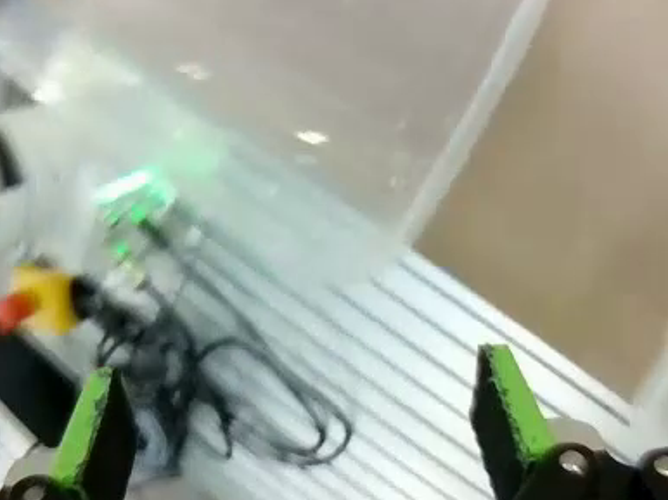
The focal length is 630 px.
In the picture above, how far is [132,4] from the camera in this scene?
399mm

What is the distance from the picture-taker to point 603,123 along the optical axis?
0.301 m

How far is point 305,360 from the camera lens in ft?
1.989

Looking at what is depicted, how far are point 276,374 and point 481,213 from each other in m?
0.343

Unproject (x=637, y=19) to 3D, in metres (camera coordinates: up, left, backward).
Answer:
(0.113, -0.154, -0.277)

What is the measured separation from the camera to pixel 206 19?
1.243 ft

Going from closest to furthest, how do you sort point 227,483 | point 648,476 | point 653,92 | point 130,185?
point 648,476 < point 653,92 < point 130,185 < point 227,483

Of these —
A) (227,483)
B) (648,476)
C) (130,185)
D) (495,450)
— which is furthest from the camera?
(227,483)

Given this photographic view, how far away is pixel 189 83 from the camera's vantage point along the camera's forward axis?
0.399 meters

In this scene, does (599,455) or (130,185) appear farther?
(130,185)

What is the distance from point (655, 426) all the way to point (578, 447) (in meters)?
0.288

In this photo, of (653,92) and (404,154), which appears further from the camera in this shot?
(404,154)

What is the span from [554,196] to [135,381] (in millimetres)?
525

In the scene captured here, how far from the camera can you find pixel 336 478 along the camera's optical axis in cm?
64.1

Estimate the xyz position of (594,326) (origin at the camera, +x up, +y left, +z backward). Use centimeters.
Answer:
(-4.4, -14.8, -33.6)

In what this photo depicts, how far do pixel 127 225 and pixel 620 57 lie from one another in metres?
0.454

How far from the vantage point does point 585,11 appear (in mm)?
287

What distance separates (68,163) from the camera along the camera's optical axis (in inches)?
19.50

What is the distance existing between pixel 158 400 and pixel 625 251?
1.746ft

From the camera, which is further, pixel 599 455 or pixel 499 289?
pixel 499 289

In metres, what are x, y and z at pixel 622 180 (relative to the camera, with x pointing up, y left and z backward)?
(0.035, -0.151, -0.306)

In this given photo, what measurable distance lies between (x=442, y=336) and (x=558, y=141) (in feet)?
0.864

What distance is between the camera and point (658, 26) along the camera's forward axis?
27.3 centimetres
